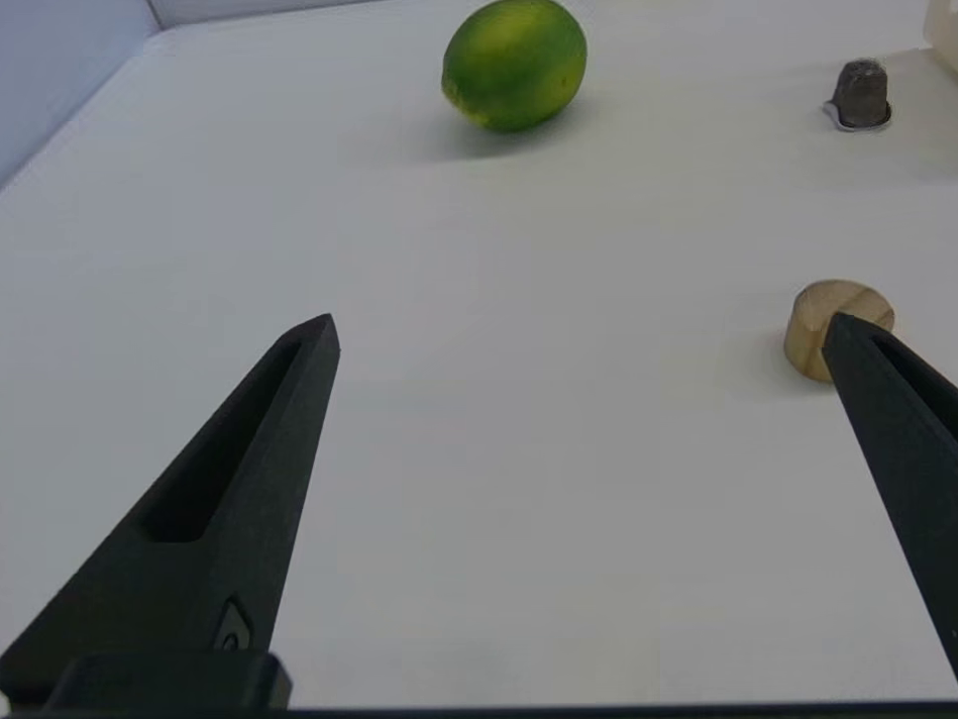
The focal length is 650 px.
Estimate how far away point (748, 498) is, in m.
0.198
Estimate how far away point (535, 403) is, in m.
0.232
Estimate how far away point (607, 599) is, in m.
0.181
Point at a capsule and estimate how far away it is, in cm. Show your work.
Pixel: (860, 94)
Opposite edges: (851, 60), (862, 131)
Size in pixels = sqrt((862 - 851)^2 + (131 - 60)^2) = 72 px
Physical size: about 3.6 cm
Distance = focal length * physical size / size in pixels = 650 * 3.6 / 72 = 32.5 cm
